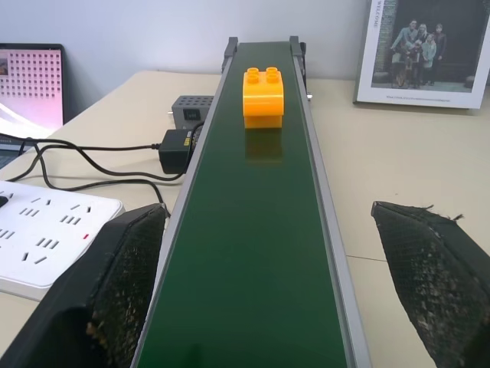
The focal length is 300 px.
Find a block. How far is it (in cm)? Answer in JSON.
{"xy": [263, 97], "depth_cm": 23.8}
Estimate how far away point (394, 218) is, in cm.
8.7
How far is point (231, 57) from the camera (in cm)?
44.2
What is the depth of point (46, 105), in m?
0.699
